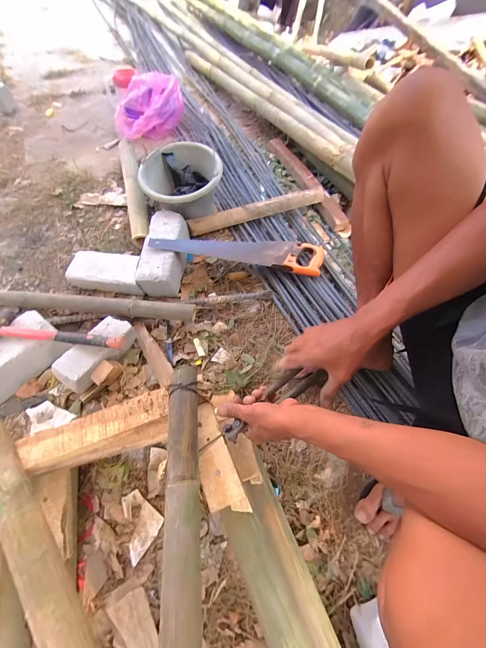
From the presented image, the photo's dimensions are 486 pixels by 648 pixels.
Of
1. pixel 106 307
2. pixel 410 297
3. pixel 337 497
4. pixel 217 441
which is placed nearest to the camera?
pixel 410 297

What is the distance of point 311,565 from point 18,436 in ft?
2.20

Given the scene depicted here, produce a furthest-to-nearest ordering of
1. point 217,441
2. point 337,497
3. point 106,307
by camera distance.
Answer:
point 106,307, point 337,497, point 217,441

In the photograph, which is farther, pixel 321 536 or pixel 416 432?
pixel 321 536

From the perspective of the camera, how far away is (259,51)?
61.71 inches

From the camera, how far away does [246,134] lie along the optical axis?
1301 millimetres

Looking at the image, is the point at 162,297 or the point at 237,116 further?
the point at 237,116

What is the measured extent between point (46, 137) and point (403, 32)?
1995 mm

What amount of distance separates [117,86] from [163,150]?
78.1cm

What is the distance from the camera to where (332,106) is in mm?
1257

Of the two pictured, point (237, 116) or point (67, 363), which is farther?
point (237, 116)

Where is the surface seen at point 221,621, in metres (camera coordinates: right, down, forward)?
(-0.035, 0.503, 0.455)

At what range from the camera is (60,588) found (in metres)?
0.35

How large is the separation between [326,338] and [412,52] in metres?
1.82

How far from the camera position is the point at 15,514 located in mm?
383

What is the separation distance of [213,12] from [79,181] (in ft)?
6.46

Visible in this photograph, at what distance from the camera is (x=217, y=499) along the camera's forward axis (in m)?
0.40

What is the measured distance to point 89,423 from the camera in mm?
466

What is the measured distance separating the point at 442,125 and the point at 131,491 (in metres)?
0.81

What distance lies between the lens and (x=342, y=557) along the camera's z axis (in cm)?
51.6

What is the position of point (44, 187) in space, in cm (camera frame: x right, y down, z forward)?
(-74.7, -51.4, 101.1)

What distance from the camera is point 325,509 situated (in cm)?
54.7

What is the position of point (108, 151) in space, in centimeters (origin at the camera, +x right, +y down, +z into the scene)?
(-58.8, -75.4, 117.1)
